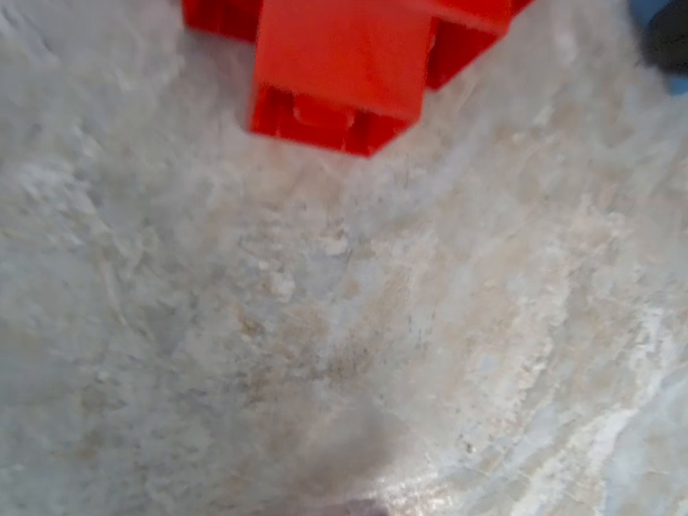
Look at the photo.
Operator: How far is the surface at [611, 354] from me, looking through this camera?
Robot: 13.6 cm.
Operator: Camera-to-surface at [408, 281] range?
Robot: 12.1 cm.
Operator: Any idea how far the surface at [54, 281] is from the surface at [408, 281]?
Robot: 8.3 cm.
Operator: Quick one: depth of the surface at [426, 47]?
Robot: 9.0 cm.
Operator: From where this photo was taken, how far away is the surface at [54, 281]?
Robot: 10.1 cm.
